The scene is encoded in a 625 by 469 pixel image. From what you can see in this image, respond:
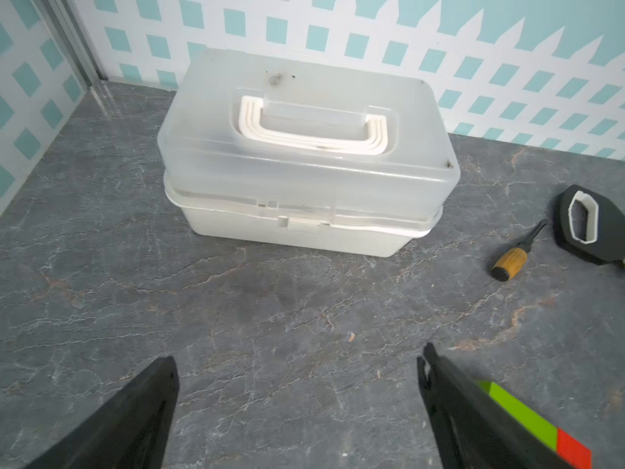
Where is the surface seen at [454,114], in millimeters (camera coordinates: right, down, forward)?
(254, -203, 483)

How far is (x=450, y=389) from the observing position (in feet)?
0.280

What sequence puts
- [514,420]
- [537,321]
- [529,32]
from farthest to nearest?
1. [529,32]
2. [537,321]
3. [514,420]

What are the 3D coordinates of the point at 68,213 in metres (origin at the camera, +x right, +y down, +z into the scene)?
(-0.278, -0.023, 0.279)

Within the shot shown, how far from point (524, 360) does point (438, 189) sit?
0.219 m

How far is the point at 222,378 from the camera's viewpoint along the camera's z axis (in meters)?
0.237

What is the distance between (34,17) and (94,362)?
1.388 ft

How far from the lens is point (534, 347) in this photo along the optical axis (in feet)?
1.028

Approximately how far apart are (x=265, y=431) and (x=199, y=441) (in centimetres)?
5.4

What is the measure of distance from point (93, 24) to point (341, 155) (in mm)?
443

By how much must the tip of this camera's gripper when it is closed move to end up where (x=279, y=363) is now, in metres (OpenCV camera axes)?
(-0.026, 0.067, 0.155)

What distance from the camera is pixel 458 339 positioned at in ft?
0.983

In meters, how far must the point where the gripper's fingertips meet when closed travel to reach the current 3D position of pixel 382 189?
0.167

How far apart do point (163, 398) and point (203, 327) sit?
7.03 inches

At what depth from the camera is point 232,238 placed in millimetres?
301

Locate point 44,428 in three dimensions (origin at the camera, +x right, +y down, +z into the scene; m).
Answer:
(-0.212, 0.144, 0.196)

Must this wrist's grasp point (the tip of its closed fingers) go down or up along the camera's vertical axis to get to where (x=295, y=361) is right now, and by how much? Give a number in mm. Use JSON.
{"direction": "down", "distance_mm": 66}

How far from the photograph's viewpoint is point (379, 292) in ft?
1.005

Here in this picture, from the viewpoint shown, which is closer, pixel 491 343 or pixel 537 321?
pixel 491 343

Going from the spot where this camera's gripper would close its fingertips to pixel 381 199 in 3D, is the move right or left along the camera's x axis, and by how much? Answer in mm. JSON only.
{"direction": "right", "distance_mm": 66}

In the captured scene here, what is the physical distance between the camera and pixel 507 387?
0.936ft

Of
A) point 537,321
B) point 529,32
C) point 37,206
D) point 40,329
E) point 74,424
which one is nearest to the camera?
point 74,424

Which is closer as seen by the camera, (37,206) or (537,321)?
(37,206)

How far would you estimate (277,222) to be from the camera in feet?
0.832

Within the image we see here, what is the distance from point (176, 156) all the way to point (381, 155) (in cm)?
16.4

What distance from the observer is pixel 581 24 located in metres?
0.376

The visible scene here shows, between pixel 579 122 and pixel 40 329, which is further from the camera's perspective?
pixel 579 122
